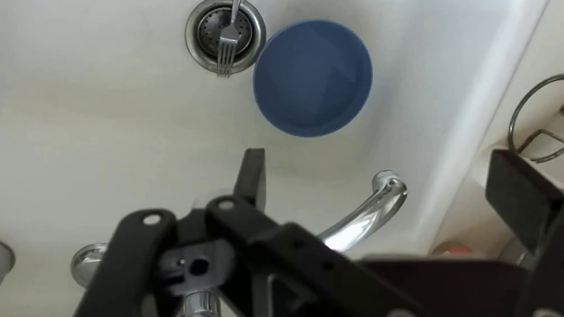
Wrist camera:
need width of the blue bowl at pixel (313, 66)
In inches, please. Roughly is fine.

7

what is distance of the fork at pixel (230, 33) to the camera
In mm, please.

594

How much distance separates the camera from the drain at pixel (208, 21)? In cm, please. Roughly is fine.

58

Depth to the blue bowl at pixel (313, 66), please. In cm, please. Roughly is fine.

60

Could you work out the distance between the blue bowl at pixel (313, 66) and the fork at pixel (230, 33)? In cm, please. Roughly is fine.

13

